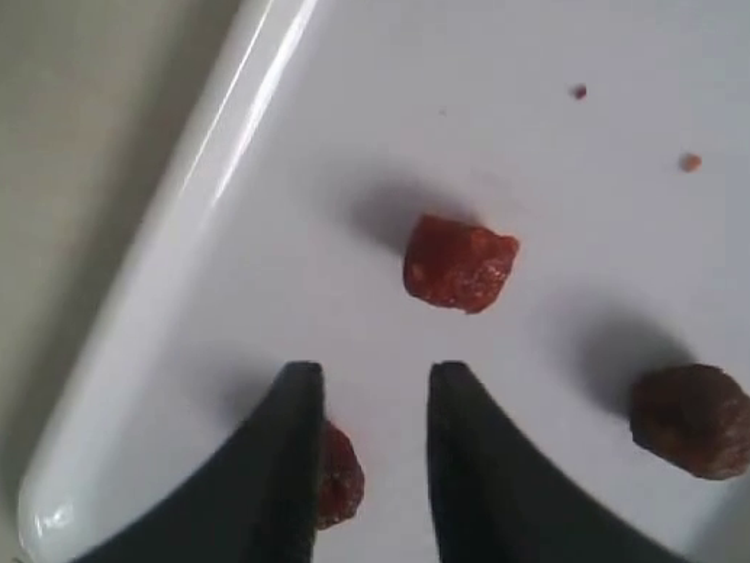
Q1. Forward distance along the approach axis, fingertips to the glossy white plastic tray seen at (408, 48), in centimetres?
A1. Approx. 9.1 cm.

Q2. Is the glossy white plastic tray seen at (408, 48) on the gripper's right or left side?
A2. Right.

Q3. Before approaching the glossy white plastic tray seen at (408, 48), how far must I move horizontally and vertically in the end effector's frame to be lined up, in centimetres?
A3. Right by 1.0 cm / up by 4.7 cm.

